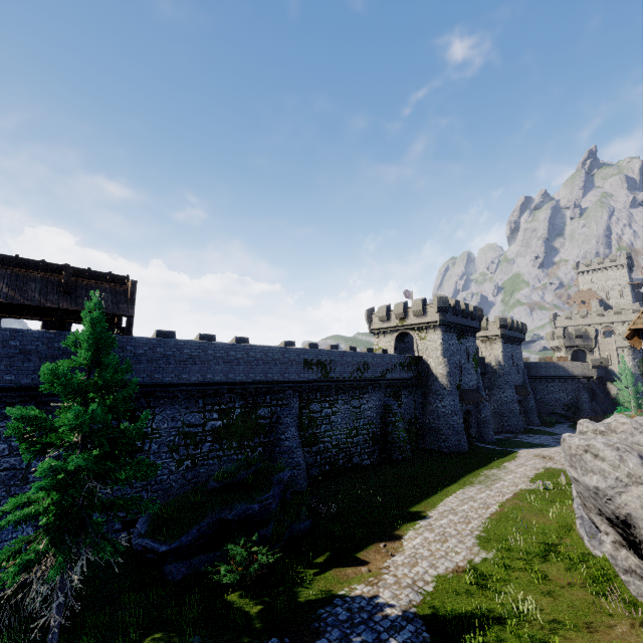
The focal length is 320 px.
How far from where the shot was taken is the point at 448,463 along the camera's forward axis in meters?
29.1

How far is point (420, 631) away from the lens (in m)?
10.2

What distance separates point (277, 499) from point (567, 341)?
225ft

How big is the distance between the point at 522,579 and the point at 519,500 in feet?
30.0

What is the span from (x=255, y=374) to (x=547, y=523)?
18482 millimetres

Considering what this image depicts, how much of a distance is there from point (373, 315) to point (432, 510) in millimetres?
27003

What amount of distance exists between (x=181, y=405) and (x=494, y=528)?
728 inches

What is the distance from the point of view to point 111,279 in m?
18.9

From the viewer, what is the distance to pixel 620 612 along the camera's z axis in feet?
33.1

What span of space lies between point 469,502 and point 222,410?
660 inches

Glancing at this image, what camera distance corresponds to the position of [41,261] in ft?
55.2

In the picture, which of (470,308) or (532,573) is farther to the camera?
(470,308)

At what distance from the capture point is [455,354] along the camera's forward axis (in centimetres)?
3834

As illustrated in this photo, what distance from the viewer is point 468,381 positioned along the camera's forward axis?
39969 mm

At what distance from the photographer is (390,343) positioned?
137 feet

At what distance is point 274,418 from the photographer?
929 inches

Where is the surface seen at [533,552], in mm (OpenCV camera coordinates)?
(9356, 10153, 14156)

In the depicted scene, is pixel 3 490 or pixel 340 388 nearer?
pixel 3 490

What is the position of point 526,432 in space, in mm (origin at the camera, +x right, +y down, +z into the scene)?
(29557, 15971, 46250)

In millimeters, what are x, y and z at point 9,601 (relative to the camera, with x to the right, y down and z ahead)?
(-11576, 10383, 11930)

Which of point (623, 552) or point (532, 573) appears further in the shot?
point (532, 573)

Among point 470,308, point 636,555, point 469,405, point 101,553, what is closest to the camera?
point 101,553

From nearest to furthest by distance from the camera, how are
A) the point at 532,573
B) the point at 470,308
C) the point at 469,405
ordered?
the point at 532,573, the point at 469,405, the point at 470,308
